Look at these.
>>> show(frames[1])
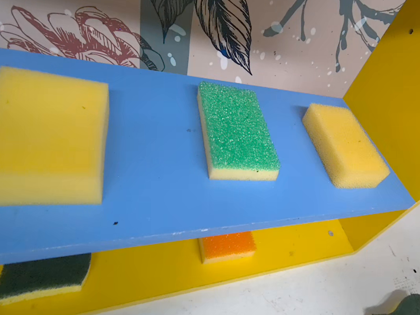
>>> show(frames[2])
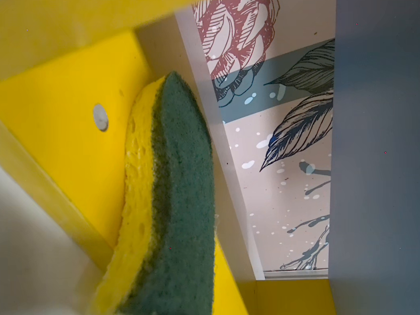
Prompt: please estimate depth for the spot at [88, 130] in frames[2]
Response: 9.4 cm

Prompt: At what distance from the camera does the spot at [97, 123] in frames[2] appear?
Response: 9.9 cm

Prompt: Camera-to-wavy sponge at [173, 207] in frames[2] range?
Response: 10.0 cm

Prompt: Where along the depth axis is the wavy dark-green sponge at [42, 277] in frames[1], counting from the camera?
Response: 27.5 cm

